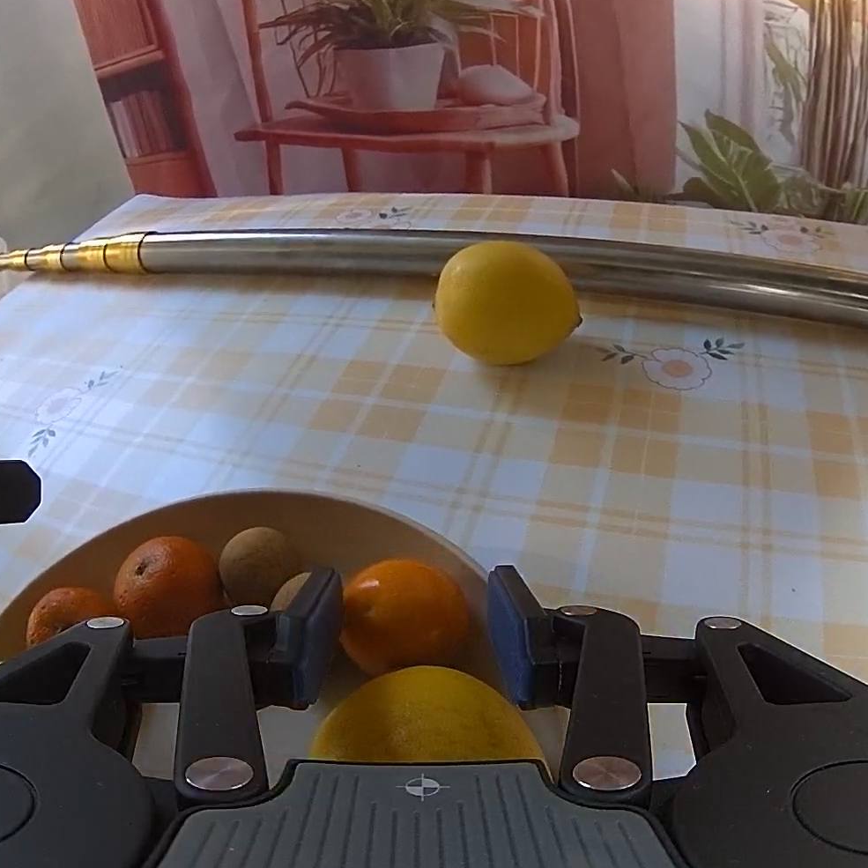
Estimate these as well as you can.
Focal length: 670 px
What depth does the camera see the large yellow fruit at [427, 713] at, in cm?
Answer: 11.7 cm.
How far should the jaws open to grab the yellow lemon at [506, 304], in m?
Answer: 0.059 m.
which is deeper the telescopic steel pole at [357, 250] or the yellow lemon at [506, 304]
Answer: The telescopic steel pole.
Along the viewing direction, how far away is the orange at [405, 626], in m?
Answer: 0.145 m.
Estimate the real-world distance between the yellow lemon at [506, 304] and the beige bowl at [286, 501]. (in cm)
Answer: 12.3 cm.
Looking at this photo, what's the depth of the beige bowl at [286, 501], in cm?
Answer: 21.9 cm.
